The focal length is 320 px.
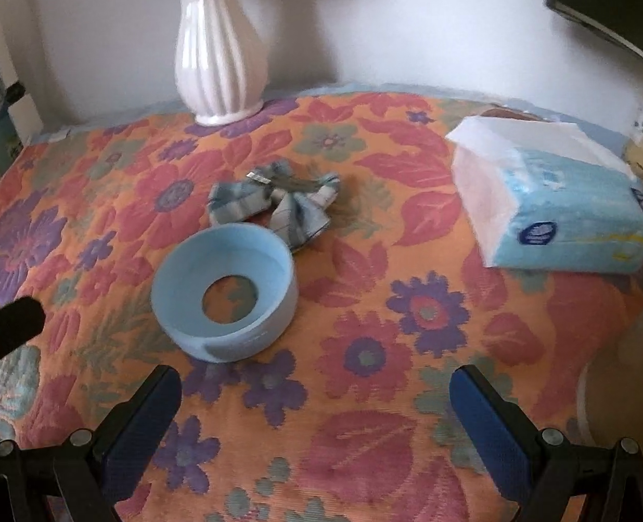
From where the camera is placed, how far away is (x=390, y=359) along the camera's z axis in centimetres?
13.0

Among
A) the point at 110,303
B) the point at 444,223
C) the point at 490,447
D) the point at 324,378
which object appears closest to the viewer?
the point at 490,447

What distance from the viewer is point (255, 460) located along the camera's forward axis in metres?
0.103

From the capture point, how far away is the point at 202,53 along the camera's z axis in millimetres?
230

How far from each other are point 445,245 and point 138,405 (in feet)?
0.537

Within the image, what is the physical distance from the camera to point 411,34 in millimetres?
320

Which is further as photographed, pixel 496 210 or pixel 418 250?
pixel 418 250

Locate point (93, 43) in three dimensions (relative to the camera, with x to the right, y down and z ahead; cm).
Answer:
(-32.1, -31.8, 29.1)

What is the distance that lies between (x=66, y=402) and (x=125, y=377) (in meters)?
0.041

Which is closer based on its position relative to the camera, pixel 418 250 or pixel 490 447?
pixel 490 447

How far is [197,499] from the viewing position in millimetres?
91

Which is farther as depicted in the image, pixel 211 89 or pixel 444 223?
pixel 211 89

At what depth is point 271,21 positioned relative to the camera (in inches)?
12.26

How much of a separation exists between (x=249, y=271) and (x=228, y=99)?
0.199 meters

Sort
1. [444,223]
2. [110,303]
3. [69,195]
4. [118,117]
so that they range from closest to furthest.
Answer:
[110,303], [444,223], [69,195], [118,117]

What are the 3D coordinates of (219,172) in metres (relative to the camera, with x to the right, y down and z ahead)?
(-0.076, -0.067, 0.228)

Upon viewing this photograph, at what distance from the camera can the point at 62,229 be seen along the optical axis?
0.662ft

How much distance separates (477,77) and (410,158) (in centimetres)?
26.1

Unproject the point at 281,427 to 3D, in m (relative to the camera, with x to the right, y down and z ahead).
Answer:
(-0.015, 0.064, 0.112)

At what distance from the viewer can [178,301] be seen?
142 millimetres

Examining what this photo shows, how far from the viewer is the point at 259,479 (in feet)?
0.321

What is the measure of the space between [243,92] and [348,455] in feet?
0.979

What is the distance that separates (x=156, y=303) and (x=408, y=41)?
404mm
